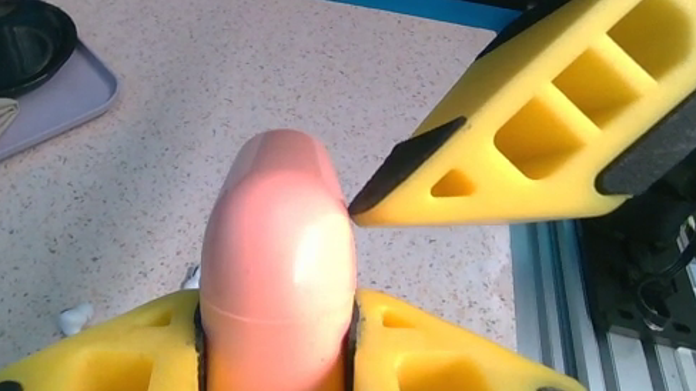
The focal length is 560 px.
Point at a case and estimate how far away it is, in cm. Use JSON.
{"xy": [277, 281], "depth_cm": 6.6}
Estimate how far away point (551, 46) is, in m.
0.08
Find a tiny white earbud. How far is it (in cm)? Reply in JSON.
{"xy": [73, 318], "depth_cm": 34.3}
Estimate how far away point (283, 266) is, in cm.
6.6
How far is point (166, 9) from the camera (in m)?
0.62
